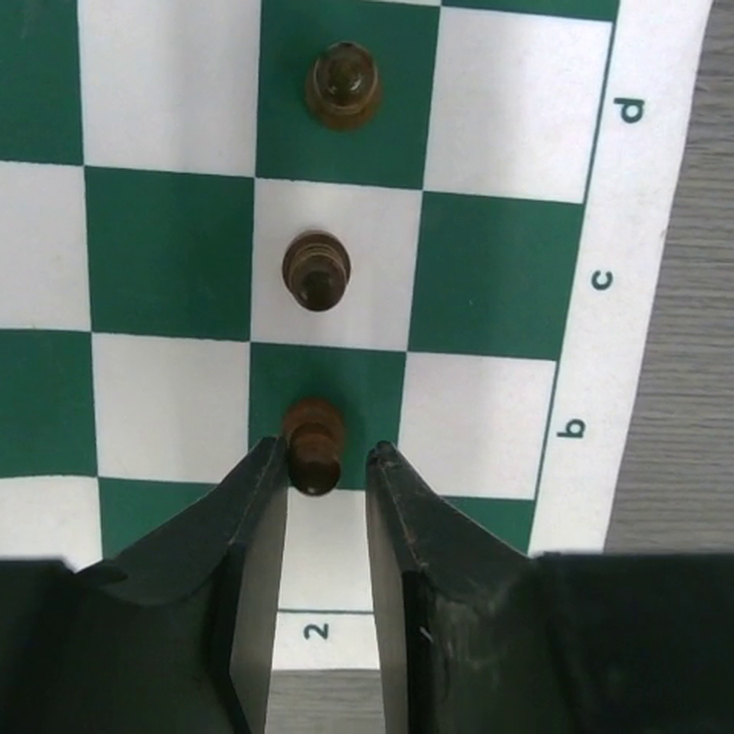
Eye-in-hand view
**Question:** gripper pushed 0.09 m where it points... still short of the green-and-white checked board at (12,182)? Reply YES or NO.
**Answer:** NO.

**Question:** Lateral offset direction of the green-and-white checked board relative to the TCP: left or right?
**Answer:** left

